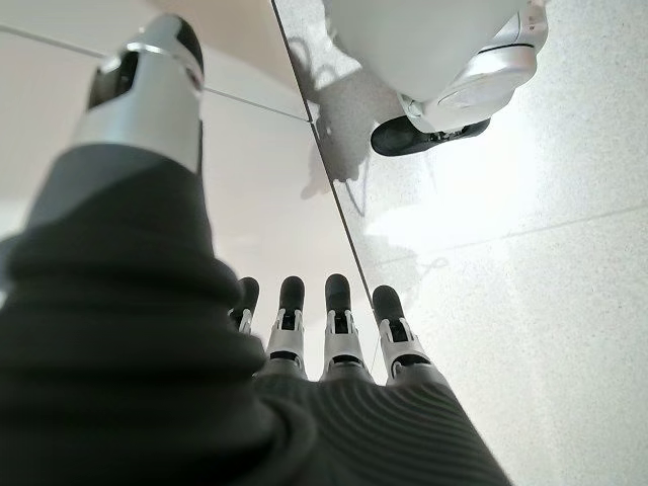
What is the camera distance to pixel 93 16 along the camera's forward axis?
0.634ft

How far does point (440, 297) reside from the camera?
0.631 meters

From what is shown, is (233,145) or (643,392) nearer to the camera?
(233,145)

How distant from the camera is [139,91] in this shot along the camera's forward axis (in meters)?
0.063

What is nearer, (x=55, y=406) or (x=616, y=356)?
(x=55, y=406)

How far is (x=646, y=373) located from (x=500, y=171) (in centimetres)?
42.0

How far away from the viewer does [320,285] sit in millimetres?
394

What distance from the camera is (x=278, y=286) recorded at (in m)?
0.302

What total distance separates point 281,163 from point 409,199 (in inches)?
12.61

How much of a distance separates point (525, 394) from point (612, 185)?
402mm

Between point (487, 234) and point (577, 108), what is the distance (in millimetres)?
228

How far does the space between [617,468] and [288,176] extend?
815mm

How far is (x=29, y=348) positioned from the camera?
4.1 cm

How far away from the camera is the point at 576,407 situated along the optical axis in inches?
23.49

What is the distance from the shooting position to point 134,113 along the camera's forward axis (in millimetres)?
60

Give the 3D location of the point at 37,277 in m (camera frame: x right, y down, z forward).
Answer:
(-0.035, 0.007, 0.044)

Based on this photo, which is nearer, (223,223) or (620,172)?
(223,223)

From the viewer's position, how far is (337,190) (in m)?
0.653

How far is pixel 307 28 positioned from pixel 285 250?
476 mm

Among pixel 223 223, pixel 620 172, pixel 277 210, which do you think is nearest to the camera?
pixel 223 223

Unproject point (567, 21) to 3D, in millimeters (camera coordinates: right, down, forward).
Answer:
(390, -300, 482)

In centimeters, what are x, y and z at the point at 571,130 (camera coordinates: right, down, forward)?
(41.7, -14.7, 50.8)

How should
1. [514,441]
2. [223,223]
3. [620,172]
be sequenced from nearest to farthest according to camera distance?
[223,223], [620,172], [514,441]
